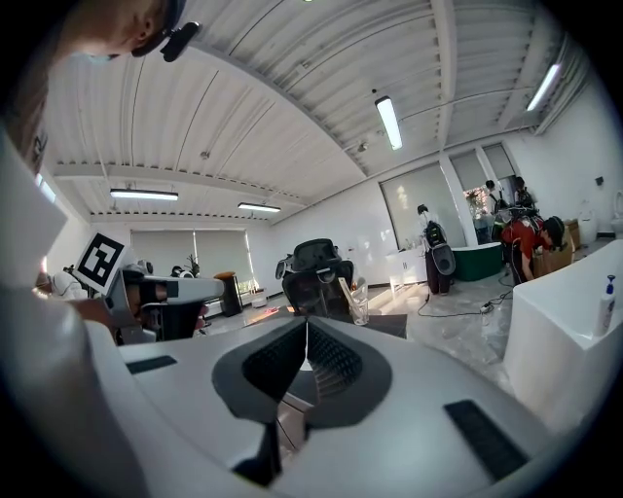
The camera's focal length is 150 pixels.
Query: distance from camera to the spot at 371,152?
Result: 2.6 m
Query: distance from camera to the spot at 232,195?
Result: 3.2 m
Query: distance from camera to the cup located at 360,305?
Result: 0.5 m
Query: distance from camera to the toothbrush located at 346,293?
Result: 0.6 m
Query: distance from camera to the spot at 345,150?
Result: 2.1 m
